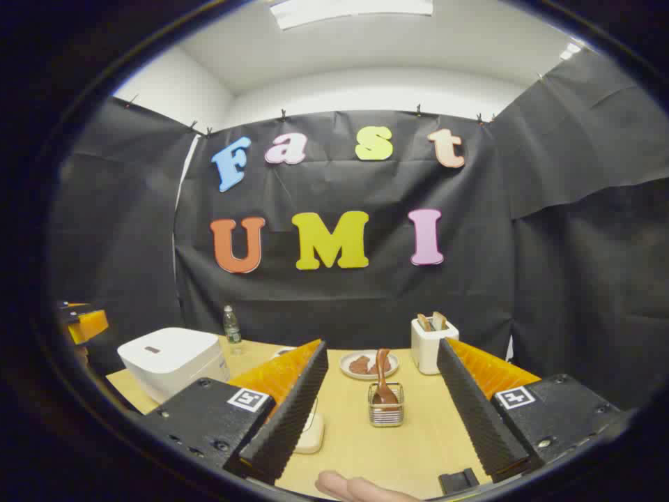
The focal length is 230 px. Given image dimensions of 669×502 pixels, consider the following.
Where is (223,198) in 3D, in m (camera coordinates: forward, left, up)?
(1.028, 0.587, 0.303)

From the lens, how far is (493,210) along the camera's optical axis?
897 mm

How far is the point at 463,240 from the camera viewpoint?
3.086 feet

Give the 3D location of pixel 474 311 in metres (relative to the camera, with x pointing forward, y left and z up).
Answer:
(0.886, -0.662, -0.335)

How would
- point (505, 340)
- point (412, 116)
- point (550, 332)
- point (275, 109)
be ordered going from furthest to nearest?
1. point (275, 109)
2. point (412, 116)
3. point (505, 340)
4. point (550, 332)

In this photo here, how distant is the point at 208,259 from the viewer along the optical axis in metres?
1.005

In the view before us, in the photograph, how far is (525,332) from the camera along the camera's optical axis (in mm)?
693

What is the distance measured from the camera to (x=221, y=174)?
1039 millimetres

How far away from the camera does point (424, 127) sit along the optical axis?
40.48 inches

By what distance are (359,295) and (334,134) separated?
981mm

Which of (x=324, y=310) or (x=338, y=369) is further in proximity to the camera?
(x=324, y=310)

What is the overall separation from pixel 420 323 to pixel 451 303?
0.370 m

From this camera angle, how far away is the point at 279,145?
1.075 m

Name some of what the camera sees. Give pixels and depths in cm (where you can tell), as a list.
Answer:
- wooden spoon (383, 377): 40.7 cm
- white toaster (434, 343)
- cooker (168, 361)
- small cream container (311, 433)
- wire chopstick holder (386, 411)

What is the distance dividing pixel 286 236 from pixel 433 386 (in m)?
0.935

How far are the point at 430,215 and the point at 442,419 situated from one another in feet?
3.104

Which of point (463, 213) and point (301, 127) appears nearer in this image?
point (463, 213)

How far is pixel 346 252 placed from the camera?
1041 mm
